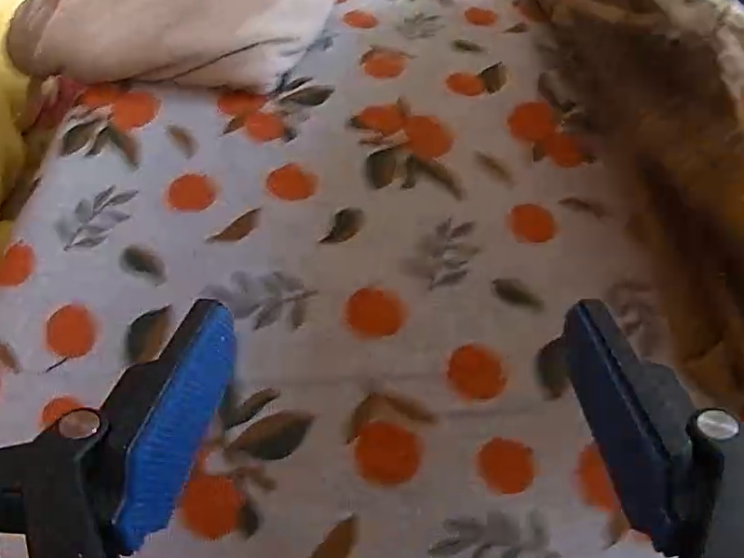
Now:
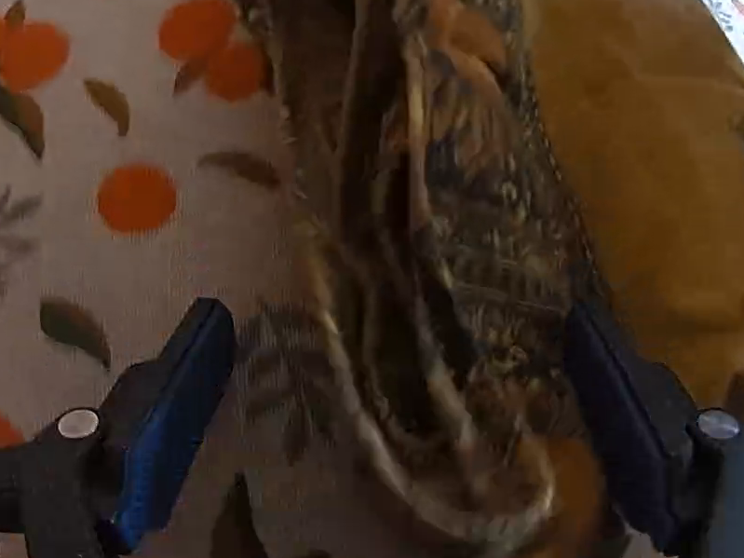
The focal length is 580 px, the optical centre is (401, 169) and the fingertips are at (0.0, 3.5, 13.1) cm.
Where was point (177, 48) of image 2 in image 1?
[524, 135]
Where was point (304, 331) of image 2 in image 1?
[645, 291]
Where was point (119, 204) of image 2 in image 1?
[523, 226]
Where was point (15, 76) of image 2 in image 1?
[421, 148]
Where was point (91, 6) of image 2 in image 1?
[453, 104]
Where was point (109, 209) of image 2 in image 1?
[518, 229]
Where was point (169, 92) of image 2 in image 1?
[530, 162]
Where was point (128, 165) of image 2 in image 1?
[521, 204]
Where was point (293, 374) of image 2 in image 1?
[640, 315]
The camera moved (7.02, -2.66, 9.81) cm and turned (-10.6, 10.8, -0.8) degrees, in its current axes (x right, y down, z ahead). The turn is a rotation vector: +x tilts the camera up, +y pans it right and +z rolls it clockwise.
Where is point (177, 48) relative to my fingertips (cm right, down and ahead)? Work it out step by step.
Same point in image 1: (524, 135)
Lens distortion: too large to triangulate
Estimated depth ≈ 15.0 cm
Right of the camera ≈ -6.2 cm
Down from the camera ≈ -3.3 cm
Offset = (right, down, depth) - fingertips = (-6.2, -3.3, 15.0) - (0.0, 3.5, 13.1) = (-6.2, -6.8, 1.9) cm
Is that point where the fingertips would close? no
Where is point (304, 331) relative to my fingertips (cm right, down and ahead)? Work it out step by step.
Same point in image 1: (645, 291)
Lens distortion: too large to triangulate
Estimated depth ≈ 11.9 cm
Right of the camera = (x - centre x) · depth / focal length = (304 - 401) · 11.9 / 580 = -2.0 cm
Down from the camera = (y - centre y) · depth / focal length = (331 - 169) · 11.9 / 580 = 3.3 cm
Offset = (right, down, depth) - fingertips = (-2.0, 3.3, 11.9) - (0.0, 3.5, 13.1) = (-2.0, -0.2, -1.2) cm
Is that point where the fingertips would close? maybe
